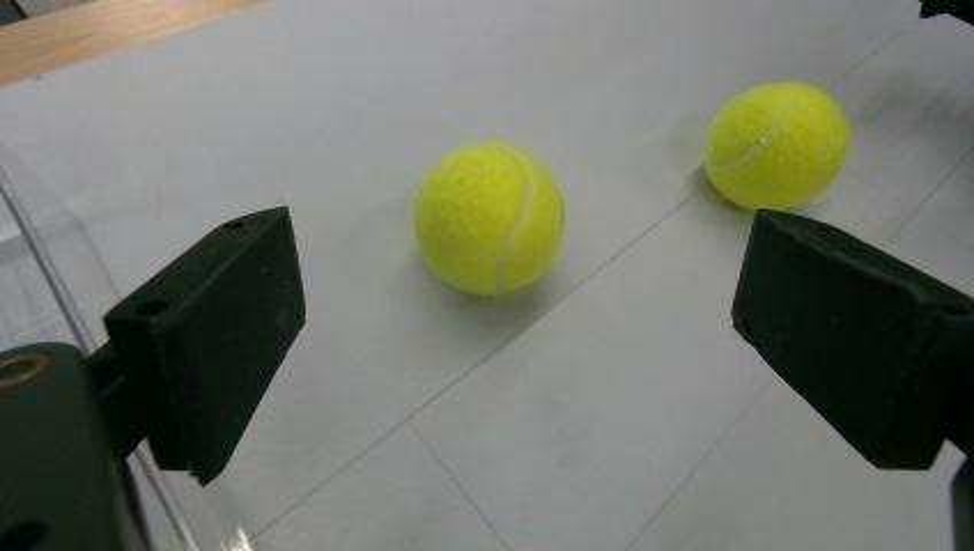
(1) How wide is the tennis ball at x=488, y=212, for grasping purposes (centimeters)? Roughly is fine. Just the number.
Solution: 6
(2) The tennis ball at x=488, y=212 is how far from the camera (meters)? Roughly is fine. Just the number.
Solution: 0.19
